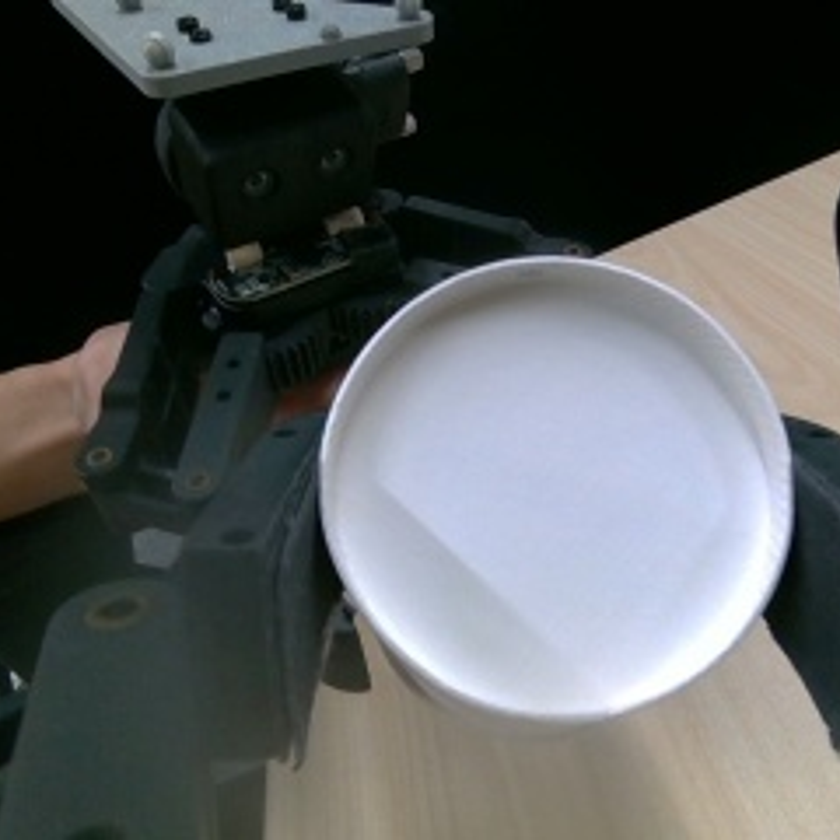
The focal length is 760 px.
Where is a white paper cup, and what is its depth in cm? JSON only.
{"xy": [554, 449], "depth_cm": 8.5}
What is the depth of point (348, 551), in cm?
8.2
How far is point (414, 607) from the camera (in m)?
0.081
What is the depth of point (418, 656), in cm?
7.8
